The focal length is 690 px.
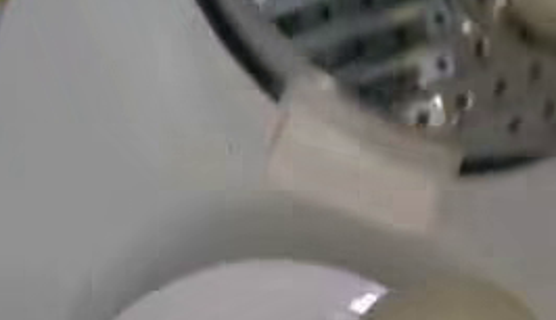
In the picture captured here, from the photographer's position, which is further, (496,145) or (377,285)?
(377,285)

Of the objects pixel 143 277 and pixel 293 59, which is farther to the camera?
pixel 143 277

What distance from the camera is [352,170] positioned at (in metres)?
0.314

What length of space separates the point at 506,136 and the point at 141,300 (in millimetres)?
255

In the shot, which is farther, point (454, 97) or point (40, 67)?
point (40, 67)

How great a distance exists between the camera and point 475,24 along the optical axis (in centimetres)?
38.2

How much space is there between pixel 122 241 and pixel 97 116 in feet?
0.283

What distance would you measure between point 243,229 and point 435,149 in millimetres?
223

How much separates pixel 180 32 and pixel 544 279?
1.078ft

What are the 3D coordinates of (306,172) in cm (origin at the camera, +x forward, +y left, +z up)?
(31.6, -1.4, -0.6)

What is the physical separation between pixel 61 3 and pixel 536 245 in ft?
1.256

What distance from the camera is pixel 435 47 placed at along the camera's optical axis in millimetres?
378

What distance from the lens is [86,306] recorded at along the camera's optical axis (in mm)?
489

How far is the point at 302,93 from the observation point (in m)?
0.310

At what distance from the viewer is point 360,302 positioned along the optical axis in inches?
18.94

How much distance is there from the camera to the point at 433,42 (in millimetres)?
378

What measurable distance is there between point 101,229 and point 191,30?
152 mm

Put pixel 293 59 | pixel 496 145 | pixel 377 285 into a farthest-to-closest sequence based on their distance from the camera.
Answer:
pixel 377 285 > pixel 496 145 > pixel 293 59

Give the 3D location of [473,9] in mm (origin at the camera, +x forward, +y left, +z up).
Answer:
(383, -109, 84)

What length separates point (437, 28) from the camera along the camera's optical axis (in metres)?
0.380

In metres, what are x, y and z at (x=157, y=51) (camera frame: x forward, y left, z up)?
(0.520, 0.079, 0.073)

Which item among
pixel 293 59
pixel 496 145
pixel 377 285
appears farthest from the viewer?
pixel 377 285

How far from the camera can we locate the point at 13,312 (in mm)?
485
